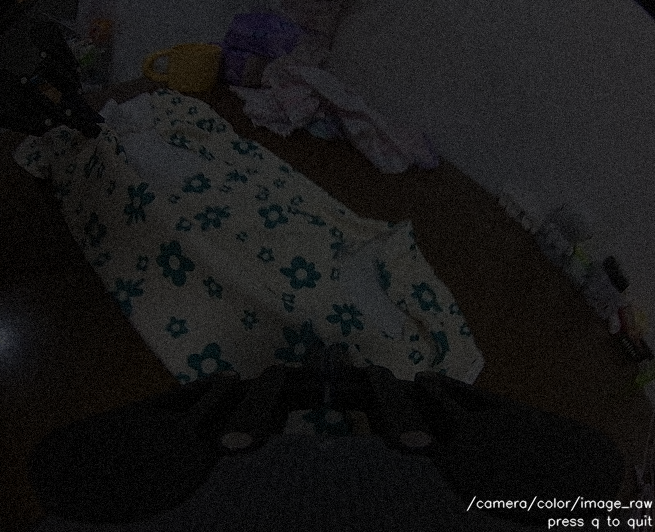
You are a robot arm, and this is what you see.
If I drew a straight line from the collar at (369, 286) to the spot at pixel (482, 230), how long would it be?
Approx. 27.2cm
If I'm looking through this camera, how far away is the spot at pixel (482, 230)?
Approx. 43.1cm
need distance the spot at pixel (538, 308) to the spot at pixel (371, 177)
Approx. 30.6cm
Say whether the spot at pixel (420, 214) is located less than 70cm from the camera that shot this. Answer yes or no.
Yes
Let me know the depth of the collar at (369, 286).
Approx. 27.1cm
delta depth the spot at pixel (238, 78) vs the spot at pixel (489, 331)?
Approx. 16.4cm
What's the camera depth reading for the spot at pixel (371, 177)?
Approx. 40.4cm
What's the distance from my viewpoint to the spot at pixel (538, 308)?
Approx. 36.2cm
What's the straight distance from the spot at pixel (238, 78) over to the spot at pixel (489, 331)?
Approx. 57.0cm
